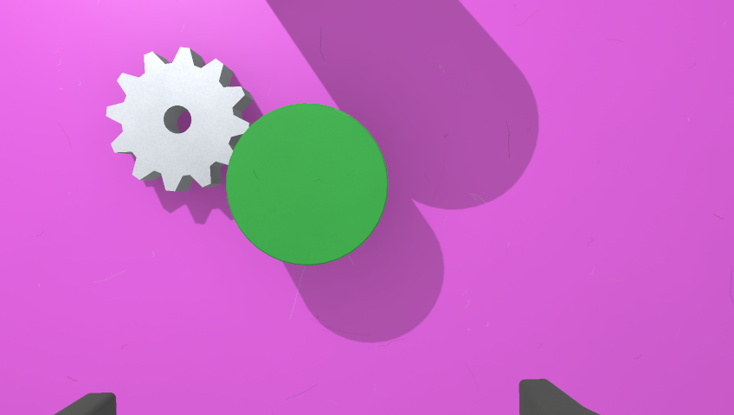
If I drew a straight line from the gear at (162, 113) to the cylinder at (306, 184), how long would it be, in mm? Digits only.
69
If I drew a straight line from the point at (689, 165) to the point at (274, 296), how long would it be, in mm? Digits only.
180
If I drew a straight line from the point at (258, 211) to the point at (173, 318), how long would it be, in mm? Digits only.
76
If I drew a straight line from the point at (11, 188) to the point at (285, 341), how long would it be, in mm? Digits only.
131
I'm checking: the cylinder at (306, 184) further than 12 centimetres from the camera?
Yes
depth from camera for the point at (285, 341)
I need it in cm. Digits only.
26
